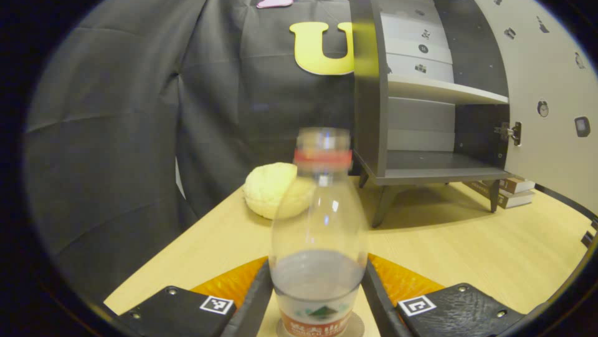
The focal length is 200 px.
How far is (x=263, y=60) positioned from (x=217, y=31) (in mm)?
319

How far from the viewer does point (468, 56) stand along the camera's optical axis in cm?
33.4

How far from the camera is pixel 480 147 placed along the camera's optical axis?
0.369 meters

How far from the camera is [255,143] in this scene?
73.0cm

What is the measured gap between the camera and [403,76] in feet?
0.901

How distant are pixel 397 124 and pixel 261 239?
0.499 metres

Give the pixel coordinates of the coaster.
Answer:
(356, 332)

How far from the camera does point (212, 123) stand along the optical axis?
71.5 cm

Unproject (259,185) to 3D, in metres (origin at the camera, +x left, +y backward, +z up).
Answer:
(0.087, -0.429, -0.041)

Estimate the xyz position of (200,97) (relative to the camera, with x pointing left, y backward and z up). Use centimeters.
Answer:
(40.2, -68.6, 31.8)

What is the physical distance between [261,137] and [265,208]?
1.289 ft

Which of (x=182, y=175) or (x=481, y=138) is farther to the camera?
(x=182, y=175)

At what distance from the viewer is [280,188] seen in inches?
16.26

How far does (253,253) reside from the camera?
31.0 centimetres

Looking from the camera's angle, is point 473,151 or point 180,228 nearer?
point 473,151

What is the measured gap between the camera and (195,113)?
69.8 cm

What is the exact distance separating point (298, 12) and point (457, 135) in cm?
83.9
